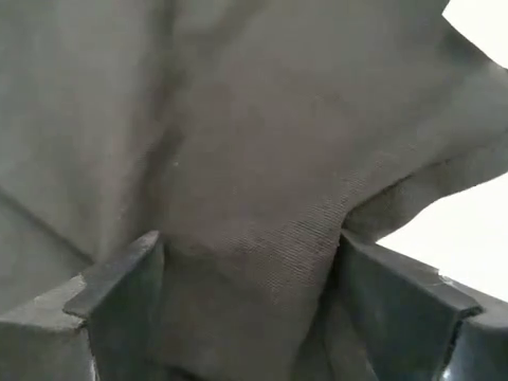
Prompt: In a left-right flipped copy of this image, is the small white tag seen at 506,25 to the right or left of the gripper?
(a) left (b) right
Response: (a)

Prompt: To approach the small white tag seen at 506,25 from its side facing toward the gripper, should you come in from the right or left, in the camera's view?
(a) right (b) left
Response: (b)

